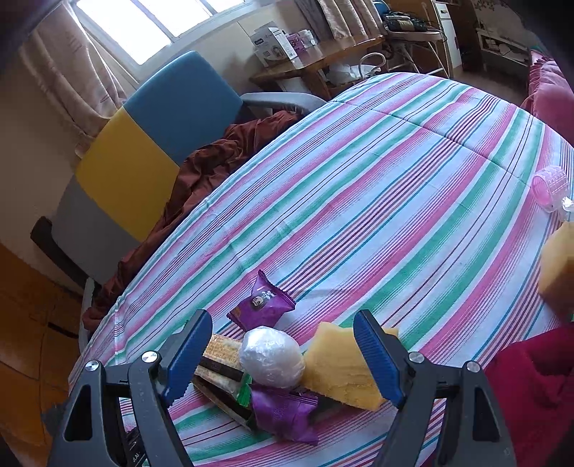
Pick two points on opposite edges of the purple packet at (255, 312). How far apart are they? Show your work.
Physical size ≈ 5.2 cm
Opposite edges: (241, 328), (278, 288)
Apparent size = √((278 − 241)² + (328 − 288)²) = 54 px
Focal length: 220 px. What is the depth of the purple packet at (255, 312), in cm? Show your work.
Distance from the camera = focal length × physical size ÷ apparent size = 220 × 5.2 ÷ 54 = 21.2 cm
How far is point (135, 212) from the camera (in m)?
0.79
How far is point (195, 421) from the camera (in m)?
0.19
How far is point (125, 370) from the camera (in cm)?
6.1
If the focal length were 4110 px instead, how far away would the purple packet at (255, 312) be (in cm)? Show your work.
Distance from the camera = focal length × physical size ÷ apparent size = 4110 × 5.2 ÷ 54 = 395.8 cm
